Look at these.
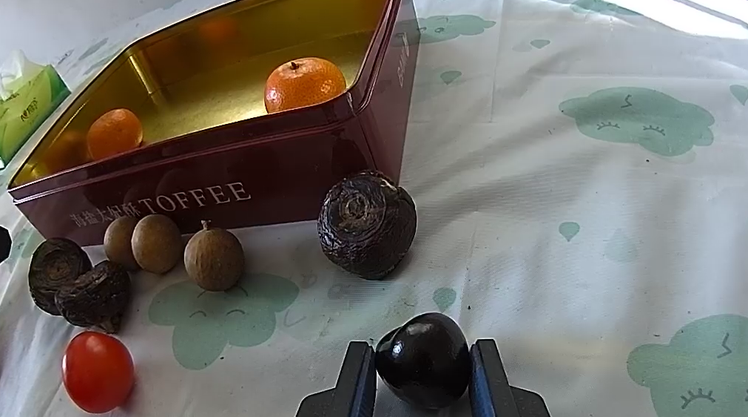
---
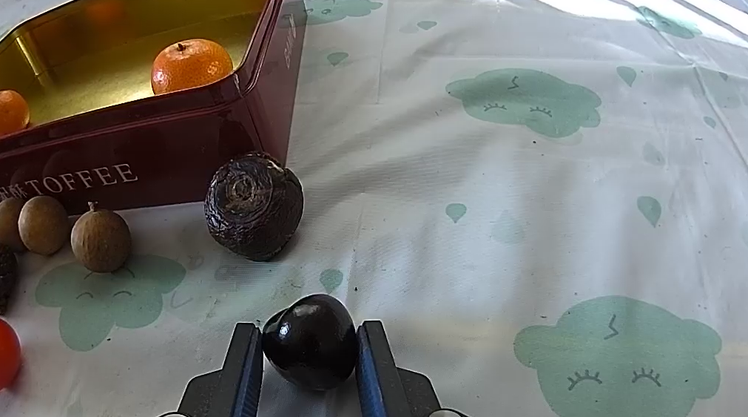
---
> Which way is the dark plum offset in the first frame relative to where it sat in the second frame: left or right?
right
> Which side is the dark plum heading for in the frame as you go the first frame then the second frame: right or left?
left
